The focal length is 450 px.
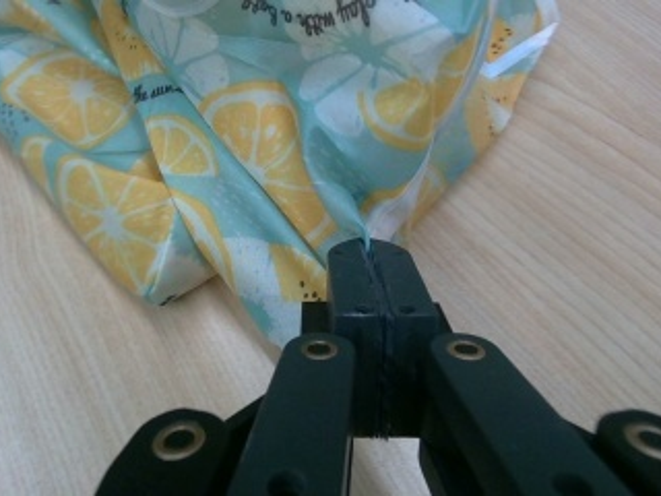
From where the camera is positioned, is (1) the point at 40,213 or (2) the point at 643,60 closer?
(1) the point at 40,213

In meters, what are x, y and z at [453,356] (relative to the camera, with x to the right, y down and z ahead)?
(0.019, 0.017, 0.069)

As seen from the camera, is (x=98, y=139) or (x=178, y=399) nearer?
(x=178, y=399)

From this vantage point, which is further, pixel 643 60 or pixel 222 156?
pixel 643 60

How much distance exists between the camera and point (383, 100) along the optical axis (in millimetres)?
136

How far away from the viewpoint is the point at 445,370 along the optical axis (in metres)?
0.066

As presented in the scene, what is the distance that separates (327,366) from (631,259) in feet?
0.426

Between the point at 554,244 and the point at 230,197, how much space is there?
10.7 centimetres

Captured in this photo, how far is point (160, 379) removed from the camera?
0.427 ft

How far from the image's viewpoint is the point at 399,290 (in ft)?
0.281

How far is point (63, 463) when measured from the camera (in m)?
0.119

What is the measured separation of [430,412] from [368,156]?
3.28 inches

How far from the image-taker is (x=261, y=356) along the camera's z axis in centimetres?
13.0

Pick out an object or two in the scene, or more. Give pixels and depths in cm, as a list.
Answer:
- cloth [199,133]: 14.3 cm

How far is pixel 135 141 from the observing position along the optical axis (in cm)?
15.3

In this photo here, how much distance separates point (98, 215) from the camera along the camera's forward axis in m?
0.130

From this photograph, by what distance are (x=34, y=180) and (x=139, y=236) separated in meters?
0.072

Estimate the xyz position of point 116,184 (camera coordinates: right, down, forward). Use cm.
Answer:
(-6.4, -1.9, 13.3)
